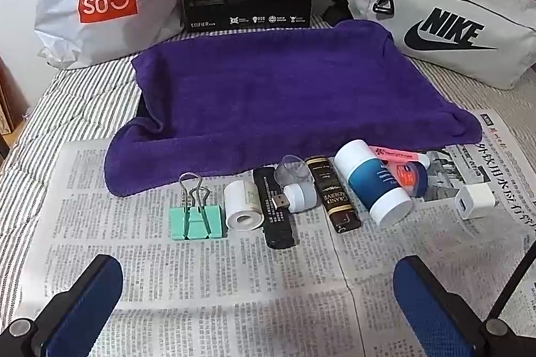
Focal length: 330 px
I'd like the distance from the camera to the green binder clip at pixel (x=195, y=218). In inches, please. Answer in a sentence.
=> Looking through the camera, the green binder clip at pixel (x=195, y=218) is about 9.9 inches away.
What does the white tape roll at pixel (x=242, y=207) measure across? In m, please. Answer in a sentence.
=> To grasp the white tape roll at pixel (x=242, y=207), the gripper must open about 0.028 meters.
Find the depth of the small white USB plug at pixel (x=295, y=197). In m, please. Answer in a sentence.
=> Seen from the camera, the small white USB plug at pixel (x=295, y=197) lies at a depth of 0.258 meters.
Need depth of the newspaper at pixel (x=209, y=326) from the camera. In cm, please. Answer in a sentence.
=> The camera is separated from the newspaper at pixel (x=209, y=326) by 19.9 centimeters.
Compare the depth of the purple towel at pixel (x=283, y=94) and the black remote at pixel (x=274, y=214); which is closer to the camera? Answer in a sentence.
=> Depth-wise, of the purple towel at pixel (x=283, y=94) and the black remote at pixel (x=274, y=214), the nearer is the black remote.
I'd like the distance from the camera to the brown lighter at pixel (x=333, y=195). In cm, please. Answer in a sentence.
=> In camera coordinates, the brown lighter at pixel (x=333, y=195) has a depth of 26.9 centimeters.
